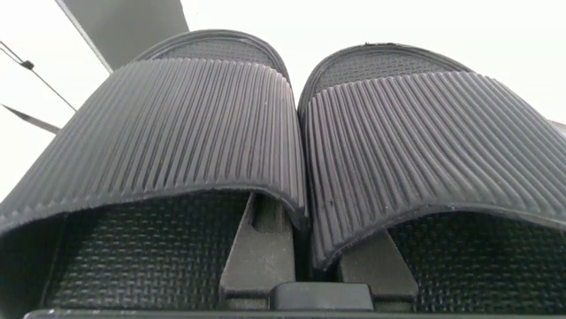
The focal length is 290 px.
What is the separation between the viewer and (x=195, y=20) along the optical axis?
0.60 m

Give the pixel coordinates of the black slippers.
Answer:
(212, 115)

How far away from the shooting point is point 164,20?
0.57m
